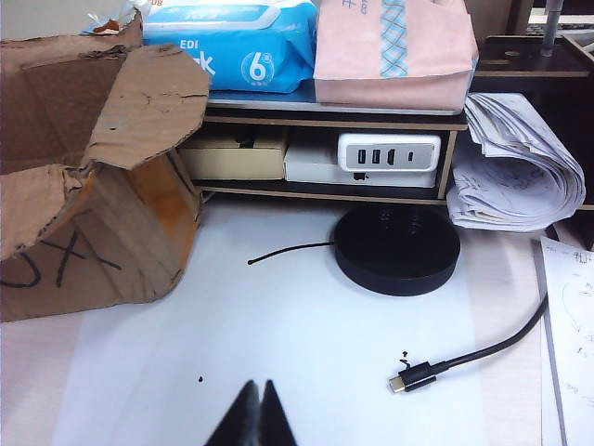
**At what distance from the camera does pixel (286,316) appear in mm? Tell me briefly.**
303 mm, roughly.

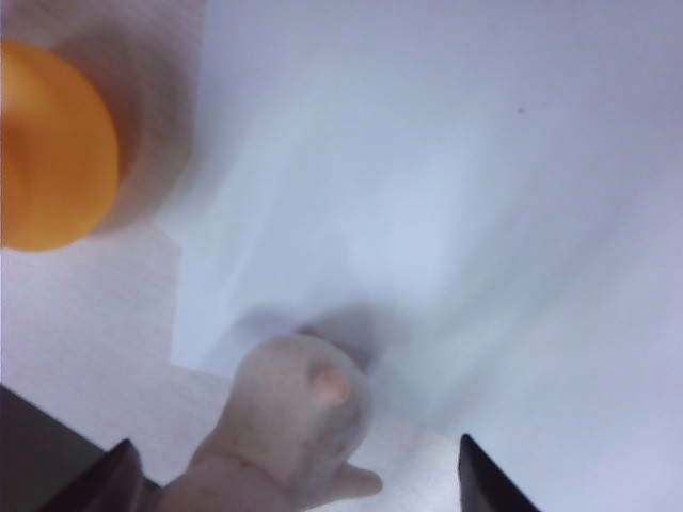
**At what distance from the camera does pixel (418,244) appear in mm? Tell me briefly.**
120 mm, roughly.

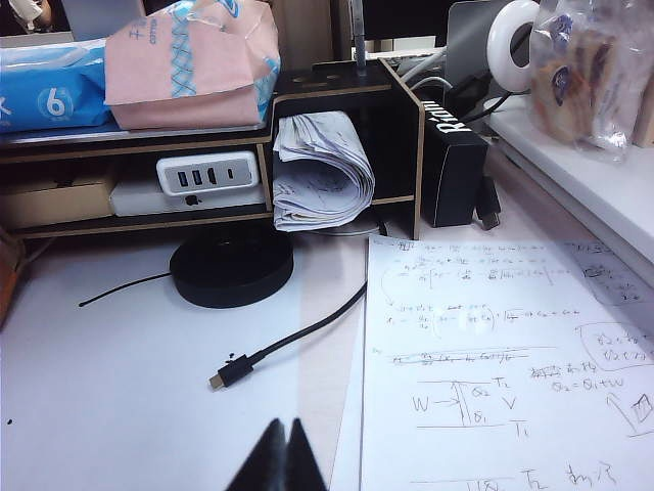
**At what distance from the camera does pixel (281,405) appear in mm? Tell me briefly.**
272 mm, roughly.

